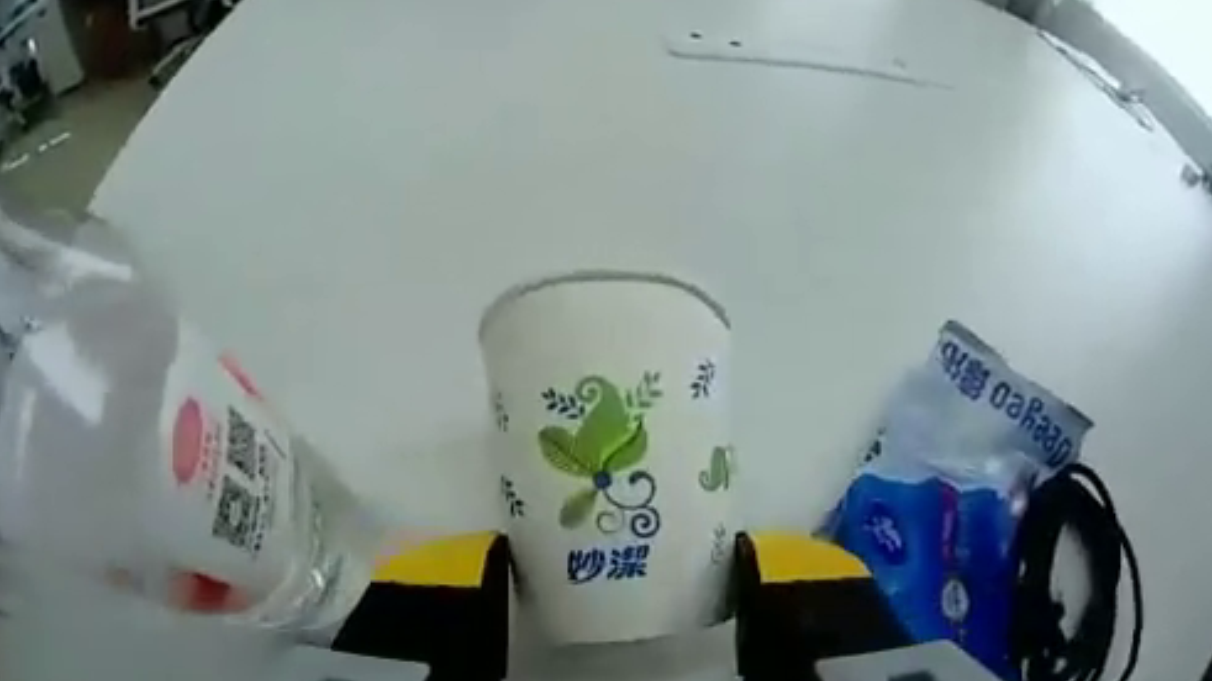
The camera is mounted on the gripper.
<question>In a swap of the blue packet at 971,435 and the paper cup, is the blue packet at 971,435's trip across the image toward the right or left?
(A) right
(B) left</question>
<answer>(B)</answer>
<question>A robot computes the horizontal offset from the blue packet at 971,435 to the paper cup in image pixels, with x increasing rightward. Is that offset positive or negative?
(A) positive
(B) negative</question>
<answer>(B)</answer>
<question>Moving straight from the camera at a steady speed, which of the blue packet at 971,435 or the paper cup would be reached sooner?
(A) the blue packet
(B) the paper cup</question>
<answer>(B)</answer>
